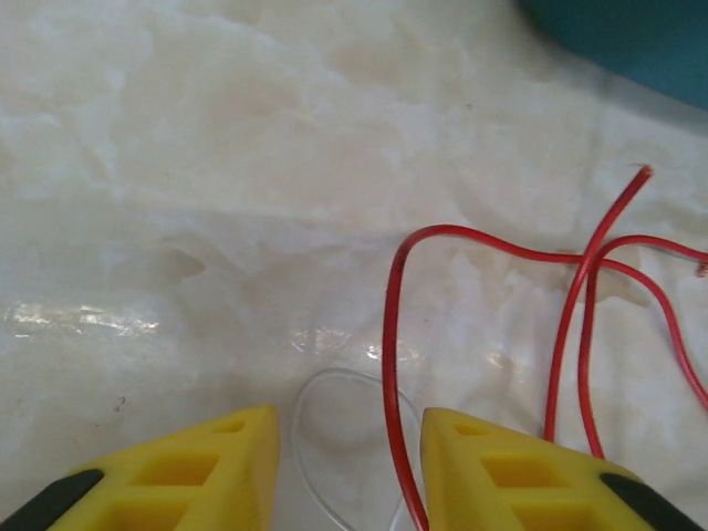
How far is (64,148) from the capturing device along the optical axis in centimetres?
11.7

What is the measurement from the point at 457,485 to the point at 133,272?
0.318 feet

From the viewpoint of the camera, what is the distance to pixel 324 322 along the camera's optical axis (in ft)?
0.43

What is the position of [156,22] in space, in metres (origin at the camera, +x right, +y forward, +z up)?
(-0.056, 0.127, 0.073)

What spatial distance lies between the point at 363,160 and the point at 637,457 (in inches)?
5.77

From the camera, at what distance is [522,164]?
0.16 meters

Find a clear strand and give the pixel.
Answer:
(344, 375)

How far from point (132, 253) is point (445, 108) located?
0.365 ft

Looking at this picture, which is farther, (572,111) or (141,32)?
(572,111)

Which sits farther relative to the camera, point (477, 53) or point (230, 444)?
point (477, 53)

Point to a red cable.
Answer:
(386,333)

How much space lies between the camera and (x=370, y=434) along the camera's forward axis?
0.433ft

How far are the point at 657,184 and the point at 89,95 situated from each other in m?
0.21

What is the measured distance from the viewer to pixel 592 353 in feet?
0.52

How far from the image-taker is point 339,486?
0.419 ft

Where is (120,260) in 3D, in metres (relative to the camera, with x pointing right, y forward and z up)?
(-0.062, 0.118, 0.002)

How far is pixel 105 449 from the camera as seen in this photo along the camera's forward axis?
4.42 inches

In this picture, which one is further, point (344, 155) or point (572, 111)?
point (572, 111)

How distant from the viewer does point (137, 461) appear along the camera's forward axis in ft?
0.22
